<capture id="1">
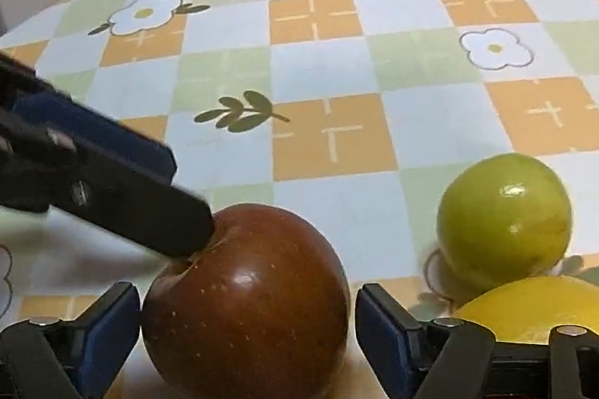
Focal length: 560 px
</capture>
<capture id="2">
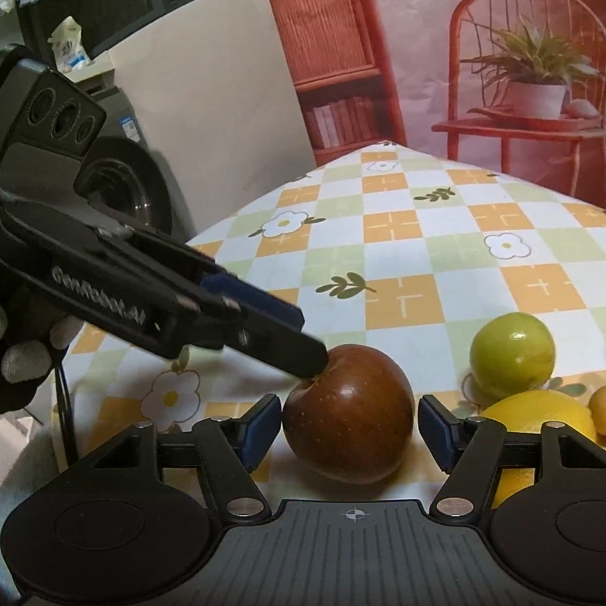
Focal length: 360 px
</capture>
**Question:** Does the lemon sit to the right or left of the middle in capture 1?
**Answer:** right

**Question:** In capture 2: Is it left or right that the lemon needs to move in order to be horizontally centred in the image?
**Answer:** left

